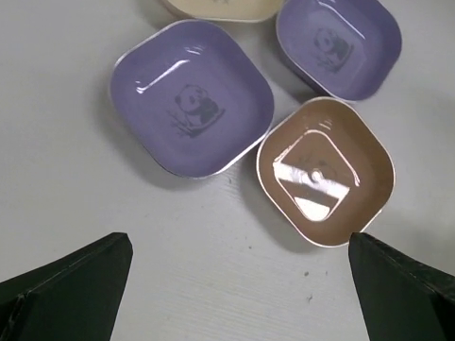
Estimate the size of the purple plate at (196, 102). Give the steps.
True span ≈ 14.3 cm
Edges: (149, 39), (238, 158)
Apparent span = sqrt((238 - 149)^2 + (158 - 39)^2) = 149 px
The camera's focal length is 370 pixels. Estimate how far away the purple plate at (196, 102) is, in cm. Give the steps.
Depth = focal length * true span / apparent span = 370 * 14.3 / 149 = 35.5 cm
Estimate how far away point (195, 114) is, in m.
0.39
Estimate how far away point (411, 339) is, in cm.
9.5
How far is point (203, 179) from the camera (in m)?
0.39
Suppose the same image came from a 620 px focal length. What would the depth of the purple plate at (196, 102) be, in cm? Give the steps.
Depth = focal length * true span / apparent span = 620 * 14.3 / 149 = 59.5 cm
